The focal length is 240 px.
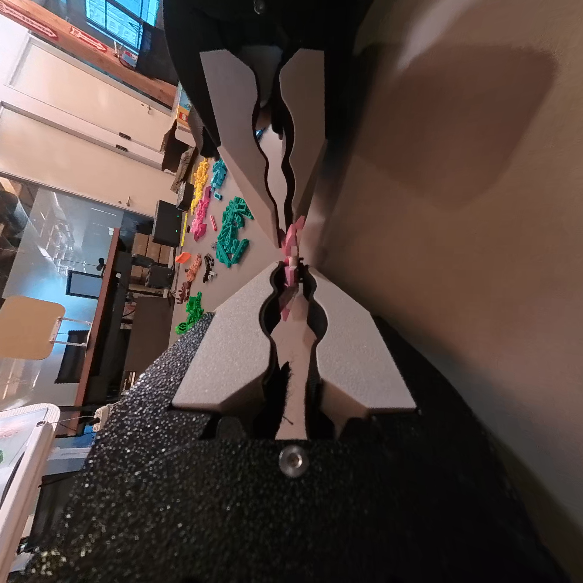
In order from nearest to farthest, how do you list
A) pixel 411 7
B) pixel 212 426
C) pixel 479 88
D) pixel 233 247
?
pixel 212 426, pixel 479 88, pixel 411 7, pixel 233 247

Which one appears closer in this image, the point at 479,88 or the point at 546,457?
the point at 546,457

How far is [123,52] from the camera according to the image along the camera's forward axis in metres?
2.698

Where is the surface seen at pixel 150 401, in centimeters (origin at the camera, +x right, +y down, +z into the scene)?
(-3.7, 2.9, 6.4)

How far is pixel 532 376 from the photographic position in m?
0.069

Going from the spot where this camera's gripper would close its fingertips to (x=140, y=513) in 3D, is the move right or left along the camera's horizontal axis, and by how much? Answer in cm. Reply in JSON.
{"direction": "left", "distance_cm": 2.7}

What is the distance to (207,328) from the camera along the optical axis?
88 mm

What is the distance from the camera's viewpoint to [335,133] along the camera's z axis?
0.164m

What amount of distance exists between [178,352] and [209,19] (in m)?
0.153

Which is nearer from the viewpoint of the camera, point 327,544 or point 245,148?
point 327,544

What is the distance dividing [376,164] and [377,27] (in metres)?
0.095

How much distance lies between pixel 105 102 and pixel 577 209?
570.0cm

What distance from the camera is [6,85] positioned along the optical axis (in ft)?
10.331

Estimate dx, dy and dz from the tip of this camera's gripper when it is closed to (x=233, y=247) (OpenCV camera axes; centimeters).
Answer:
(-6.6, -3.4, 12.3)

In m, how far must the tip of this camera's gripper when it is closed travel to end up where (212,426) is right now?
0.105

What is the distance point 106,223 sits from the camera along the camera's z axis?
3.579 m

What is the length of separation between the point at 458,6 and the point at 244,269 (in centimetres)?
21.5

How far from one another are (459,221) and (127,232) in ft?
14.966

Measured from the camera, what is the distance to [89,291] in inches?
85.60

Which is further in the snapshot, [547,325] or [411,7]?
[411,7]

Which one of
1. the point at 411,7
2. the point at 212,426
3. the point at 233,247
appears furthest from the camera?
the point at 233,247

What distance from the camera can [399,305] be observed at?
10.6cm

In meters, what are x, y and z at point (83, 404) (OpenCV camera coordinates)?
(-1.136, 0.618, 1.337)

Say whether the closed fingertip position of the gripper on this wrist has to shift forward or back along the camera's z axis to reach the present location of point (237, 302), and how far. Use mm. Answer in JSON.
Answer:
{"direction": "back", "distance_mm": 51}

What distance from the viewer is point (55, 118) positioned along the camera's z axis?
3.392 metres

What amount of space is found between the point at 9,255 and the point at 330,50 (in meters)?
4.382

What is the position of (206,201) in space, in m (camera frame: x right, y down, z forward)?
(-0.149, -0.156, 0.426)
